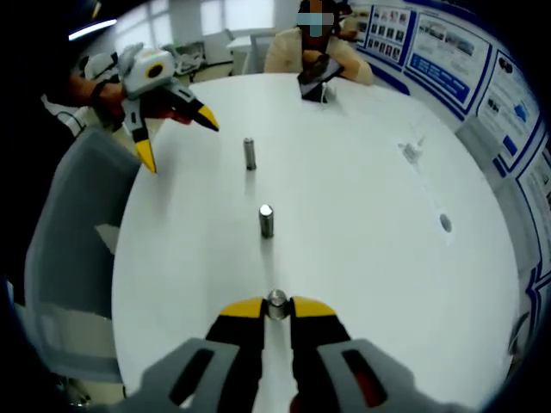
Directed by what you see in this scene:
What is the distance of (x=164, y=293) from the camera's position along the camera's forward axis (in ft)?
0.58

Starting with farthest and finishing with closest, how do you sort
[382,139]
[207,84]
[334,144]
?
[207,84] → [382,139] → [334,144]

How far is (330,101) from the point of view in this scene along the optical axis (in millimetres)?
429

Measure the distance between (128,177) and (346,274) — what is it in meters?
0.42

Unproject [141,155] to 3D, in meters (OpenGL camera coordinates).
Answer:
(-0.172, 0.073, -0.171)

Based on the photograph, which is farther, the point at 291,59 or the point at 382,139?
the point at 291,59

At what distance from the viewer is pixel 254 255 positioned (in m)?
0.21

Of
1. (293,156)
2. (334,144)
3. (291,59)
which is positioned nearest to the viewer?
(293,156)

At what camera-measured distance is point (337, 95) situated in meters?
0.46

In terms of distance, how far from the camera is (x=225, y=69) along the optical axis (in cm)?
271.8

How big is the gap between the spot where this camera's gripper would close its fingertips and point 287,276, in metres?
0.08

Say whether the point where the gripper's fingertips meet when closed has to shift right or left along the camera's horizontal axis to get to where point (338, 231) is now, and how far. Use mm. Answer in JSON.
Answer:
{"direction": "right", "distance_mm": 76}

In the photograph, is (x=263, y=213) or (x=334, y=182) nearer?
(x=263, y=213)

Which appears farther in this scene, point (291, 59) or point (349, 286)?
point (291, 59)

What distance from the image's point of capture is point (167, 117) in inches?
8.78

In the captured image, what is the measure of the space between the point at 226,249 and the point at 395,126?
0.53m

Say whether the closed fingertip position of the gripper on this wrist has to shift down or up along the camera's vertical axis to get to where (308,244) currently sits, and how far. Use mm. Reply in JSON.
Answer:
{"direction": "up", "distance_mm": 23}

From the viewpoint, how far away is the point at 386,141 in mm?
346

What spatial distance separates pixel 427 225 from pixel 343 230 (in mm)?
174

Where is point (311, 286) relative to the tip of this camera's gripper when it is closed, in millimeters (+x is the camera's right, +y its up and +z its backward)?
(34, -23, -69)

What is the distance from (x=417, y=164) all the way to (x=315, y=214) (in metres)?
0.30

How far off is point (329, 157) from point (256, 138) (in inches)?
5.50

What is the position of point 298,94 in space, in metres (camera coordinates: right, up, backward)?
(0.058, 0.346, -0.441)

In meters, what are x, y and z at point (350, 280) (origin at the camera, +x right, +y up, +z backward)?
(0.088, -0.081, -0.198)

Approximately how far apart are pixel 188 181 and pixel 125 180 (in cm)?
16.4

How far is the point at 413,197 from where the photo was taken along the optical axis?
0.27 metres

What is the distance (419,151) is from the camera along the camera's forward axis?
28.4 cm
